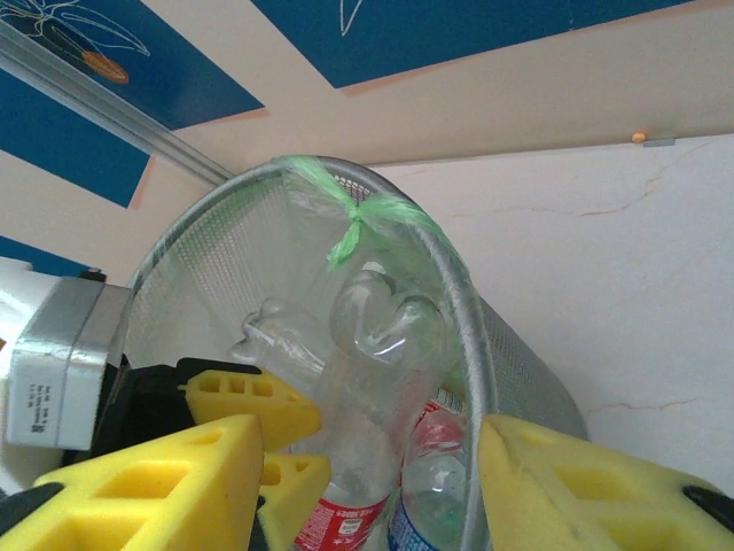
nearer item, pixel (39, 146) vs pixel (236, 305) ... Pixel (236, 305)
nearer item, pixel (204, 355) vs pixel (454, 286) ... Pixel (454, 286)
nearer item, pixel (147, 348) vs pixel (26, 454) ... Pixel (26, 454)
